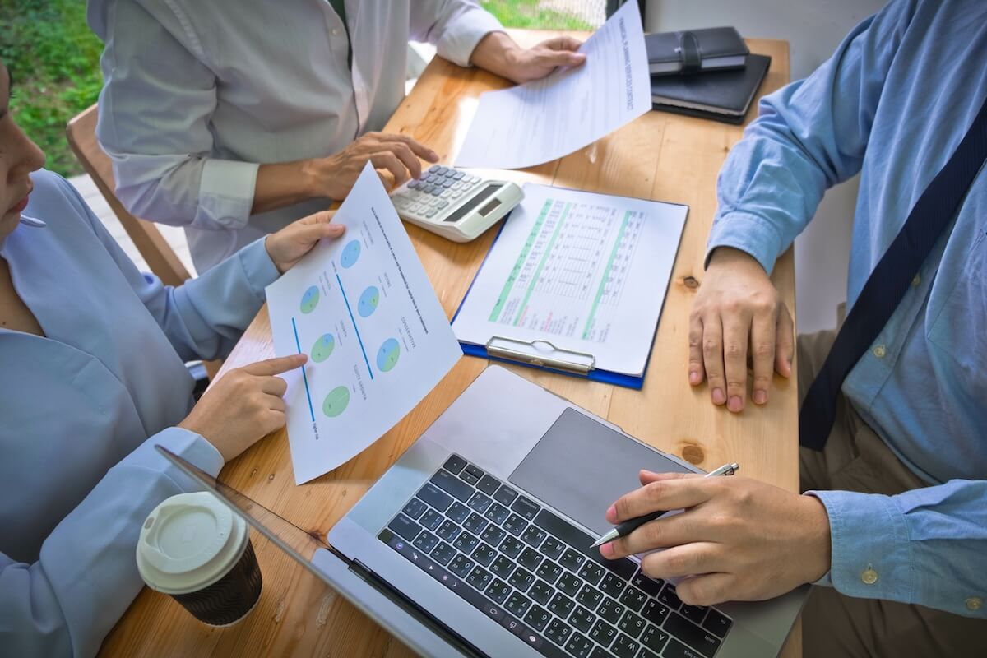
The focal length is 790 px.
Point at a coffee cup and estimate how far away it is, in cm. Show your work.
Position in the image: (201, 558)
Opposite edges: (158, 505), (246, 614)
Apparent size = √((246 - 158)² + (614 - 505)²) = 140 px
Physical size ≈ 10.5 cm
Depth = focal length × physical size / apparent size = 790 × 10.5 / 140 = 59.2 cm
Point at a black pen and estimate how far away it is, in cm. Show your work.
Position in the image: (657, 513)
Opposite edges: (592, 547), (739, 464)
Apparent size = √((739 - 592)² + (547 - 464)²) = 169 px
Physical size ≈ 13.3 cm
Depth = focal length × physical size / apparent size = 790 × 13.3 / 169 = 62.2 cm
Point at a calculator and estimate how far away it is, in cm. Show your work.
Position in the image: (455, 202)
Opposite edges: (391, 201), (519, 202)
Apparent size = √((519 - 391)² + (202 - 201)²) = 128 px
Physical size ≈ 15.4 cm
Depth = focal length × physical size / apparent size = 790 × 15.4 / 128 = 95.0 cm
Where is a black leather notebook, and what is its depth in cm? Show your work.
Position in the image: (711, 92)
Opposite edges: (651, 102), (763, 80)
Apparent size = √((763 - 651)² + (102 - 80)²) = 114 px
Physical size ≈ 15.7 cm
Depth = focal length × physical size / apparent size = 790 × 15.7 / 114 = 108.8 cm
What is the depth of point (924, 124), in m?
0.800
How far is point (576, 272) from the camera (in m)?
0.859
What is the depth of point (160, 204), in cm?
104.8
